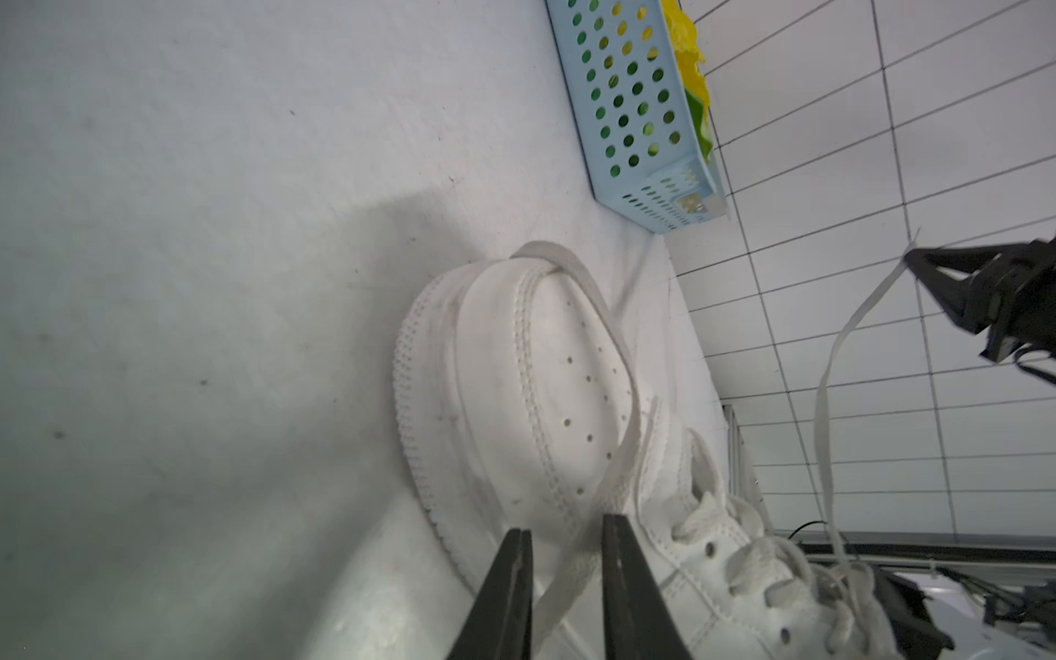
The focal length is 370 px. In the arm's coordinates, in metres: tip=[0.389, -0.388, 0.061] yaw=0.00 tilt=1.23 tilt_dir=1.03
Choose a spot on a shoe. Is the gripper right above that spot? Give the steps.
Shoe: at (540, 441)
Where the gripper would land: (547, 541)
Error right in the picture ≈ -0.015 m
Error up in the picture ≈ 0.020 m
Picture right, in the arm's axes = (cos(yaw), sin(yaw)) = (cos(0.00), sin(0.00)) = (1.000, 0.000)
Picture up, in the arm's axes = (-sin(yaw), cos(yaw)) = (0.000, 1.000)
Move = error right · picture right + error up · picture up = -0.015 · (1.000, 0.000) + 0.020 · (0.000, 1.000) = (-0.015, 0.020) m
New position = tip + move = (0.389, -0.388) + (-0.015, 0.020) = (0.374, -0.368) m
Distance to move = √((-0.015)² + 0.020²) = 0.025 m
Lined up (within 0.02 m)? 0.025 ≥ 0.02, so no
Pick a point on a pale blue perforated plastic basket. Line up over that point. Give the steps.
Pale blue perforated plastic basket: at (654, 180)
Where the gripper would land: (547, 541)
Error right in the picture ≈ 0.116 m
Error up in the picture ≈ 0.216 m
Picture right, in the arm's axes = (cos(yaw), sin(yaw)) = (cos(0.00), sin(0.00)) = (1.000, 0.000)
Picture up, in the arm's axes = (-sin(yaw), cos(yaw)) = (0.000, 1.000)
Move = error right · picture right + error up · picture up = 0.116 · (1.000, 0.000) + 0.216 · (0.000, 1.000) = (0.116, 0.216) m
New position = tip + move = (0.389, -0.388) + (0.116, 0.216) = (0.505, -0.172) m
Distance to move = √(0.116² + 0.216²) = 0.245 m
Already lined up (within 0.02 m)? 0.245 ≥ 0.02, so no
